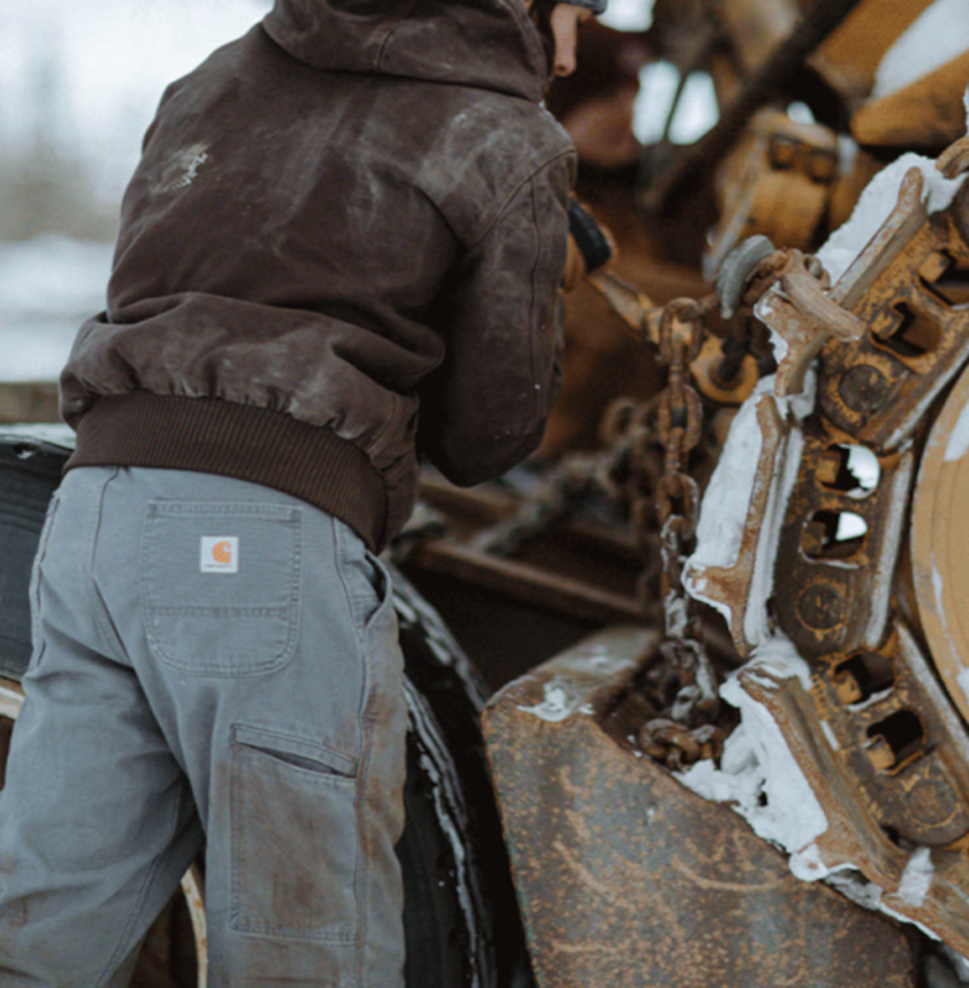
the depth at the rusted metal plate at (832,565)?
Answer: ~161.2 centimeters
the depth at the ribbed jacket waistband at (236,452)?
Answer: ~156.1 centimeters
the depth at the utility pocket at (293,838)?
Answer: ~153.5 centimeters
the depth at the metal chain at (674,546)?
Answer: ~174.1 centimeters
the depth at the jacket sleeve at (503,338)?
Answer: ~170.3 centimeters
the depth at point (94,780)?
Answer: ~157.5 centimeters
